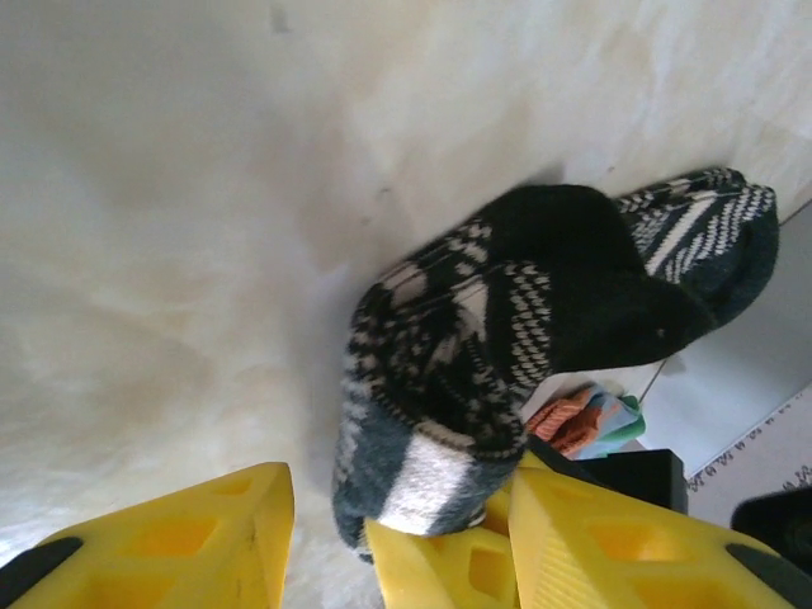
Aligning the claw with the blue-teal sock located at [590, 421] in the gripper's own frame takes 10.8 centimetres right and 11.1 centimetres down.
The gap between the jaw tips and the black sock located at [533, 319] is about 5.6 centimetres.
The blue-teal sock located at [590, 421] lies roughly 22.2 centimetres from the fingertips.
